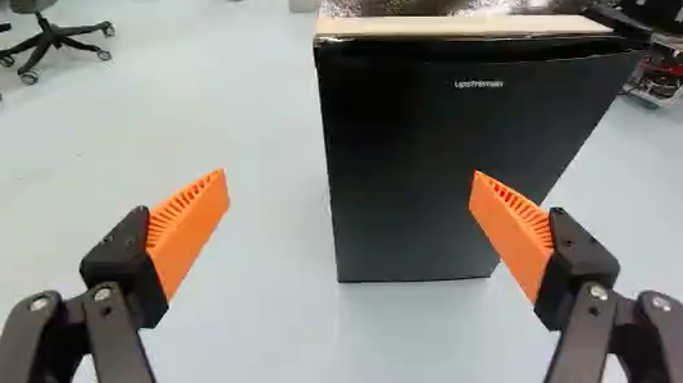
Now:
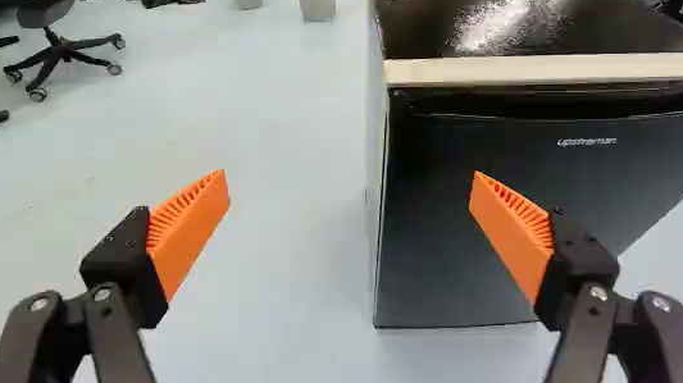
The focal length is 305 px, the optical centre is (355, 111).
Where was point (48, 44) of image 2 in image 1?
[39, 30]
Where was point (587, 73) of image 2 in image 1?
[485, 28]
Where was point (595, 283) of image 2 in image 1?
on the gripper
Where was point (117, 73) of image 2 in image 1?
[106, 59]
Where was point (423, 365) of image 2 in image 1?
[381, 314]
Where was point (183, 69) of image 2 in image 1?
[172, 56]
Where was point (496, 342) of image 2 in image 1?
[449, 295]
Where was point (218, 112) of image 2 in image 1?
[204, 95]
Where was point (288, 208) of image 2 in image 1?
[267, 181]
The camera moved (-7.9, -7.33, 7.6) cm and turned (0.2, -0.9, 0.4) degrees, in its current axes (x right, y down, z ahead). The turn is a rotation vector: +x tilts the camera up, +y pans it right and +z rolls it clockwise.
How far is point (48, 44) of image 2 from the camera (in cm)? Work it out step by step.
Match in image 1: (39, 30)
Lens distortion: too large to triangulate
Depth ~ 210.8 cm
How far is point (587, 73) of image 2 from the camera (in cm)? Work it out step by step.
Match in image 1: (485, 28)
Lens distortion: small
Corrected for the turn = (485, 28) rotated by (-0.2, 0.9, -0.4) degrees = (490, 28)
Shift in x = 490 - 587 = -97 px
Pixels from centre = 490 - 355 = 135 px
Depth = (focal length * move right - pixels from centre * move ahead) / shift = (305 * (-7.9) - 135 * 7.6) / (-97) = (-2409.5 - 1026) / (-97) = -3435.5 / (-97) = 35.4 cm
